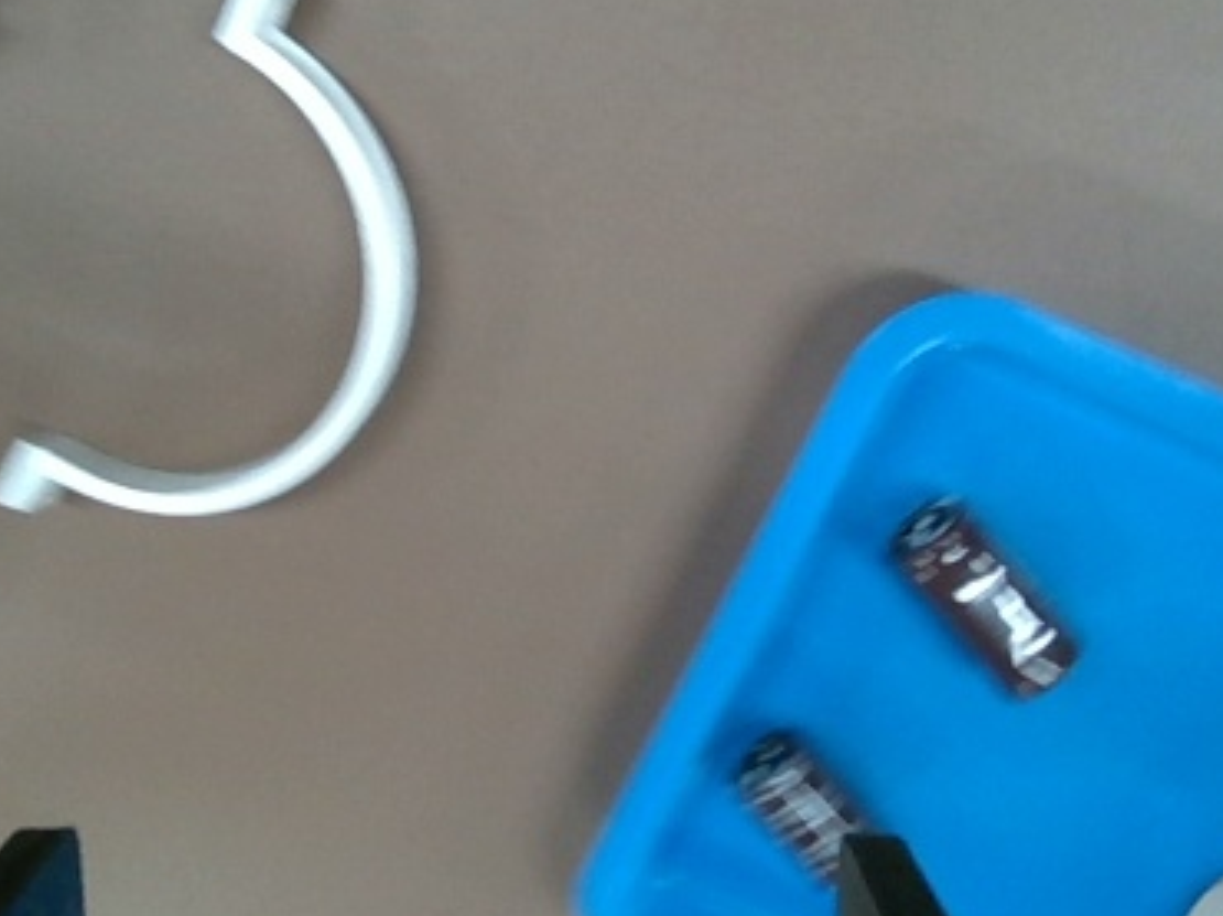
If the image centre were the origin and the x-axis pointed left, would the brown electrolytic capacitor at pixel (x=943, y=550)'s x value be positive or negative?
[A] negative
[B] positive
[A] negative

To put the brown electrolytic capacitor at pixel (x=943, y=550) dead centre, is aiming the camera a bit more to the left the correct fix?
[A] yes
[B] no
[B] no

